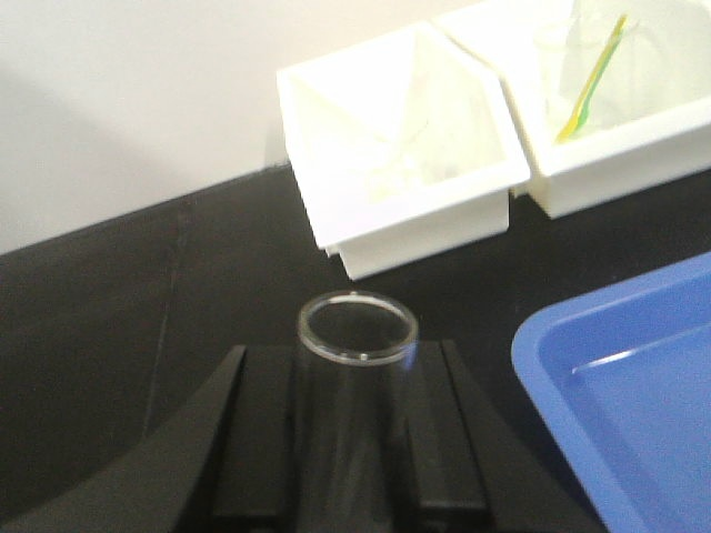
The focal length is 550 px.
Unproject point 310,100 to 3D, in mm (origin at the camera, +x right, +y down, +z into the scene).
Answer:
(-28, -140, 529)

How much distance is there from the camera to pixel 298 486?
0.084m

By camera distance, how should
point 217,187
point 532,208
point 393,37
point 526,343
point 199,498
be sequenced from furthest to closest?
point 217,187, point 393,37, point 532,208, point 526,343, point 199,498

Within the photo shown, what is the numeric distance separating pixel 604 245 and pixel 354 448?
335 millimetres

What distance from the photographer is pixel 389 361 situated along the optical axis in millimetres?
91

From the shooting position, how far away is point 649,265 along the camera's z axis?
0.345m

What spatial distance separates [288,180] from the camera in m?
0.595

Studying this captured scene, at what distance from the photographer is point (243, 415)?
92 millimetres

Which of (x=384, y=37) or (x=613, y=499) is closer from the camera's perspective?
(x=613, y=499)

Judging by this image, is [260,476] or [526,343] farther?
[526,343]

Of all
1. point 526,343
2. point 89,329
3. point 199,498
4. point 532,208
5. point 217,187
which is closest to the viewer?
point 199,498

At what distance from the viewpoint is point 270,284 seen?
0.450 m

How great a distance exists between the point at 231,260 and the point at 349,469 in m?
0.422

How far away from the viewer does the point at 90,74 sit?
1.849ft

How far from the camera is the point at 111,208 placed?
25.38 inches

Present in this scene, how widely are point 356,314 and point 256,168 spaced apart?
0.559 meters

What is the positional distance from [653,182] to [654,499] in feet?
0.808

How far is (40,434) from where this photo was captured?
1.270 feet

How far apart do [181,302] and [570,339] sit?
12.29 inches

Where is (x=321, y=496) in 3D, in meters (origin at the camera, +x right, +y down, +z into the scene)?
(-0.003, 0.041, 0.089)

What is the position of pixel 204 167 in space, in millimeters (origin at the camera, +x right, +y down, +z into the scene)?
(-156, -90, 633)

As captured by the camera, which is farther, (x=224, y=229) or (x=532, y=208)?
(x=224, y=229)

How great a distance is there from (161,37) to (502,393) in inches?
18.50
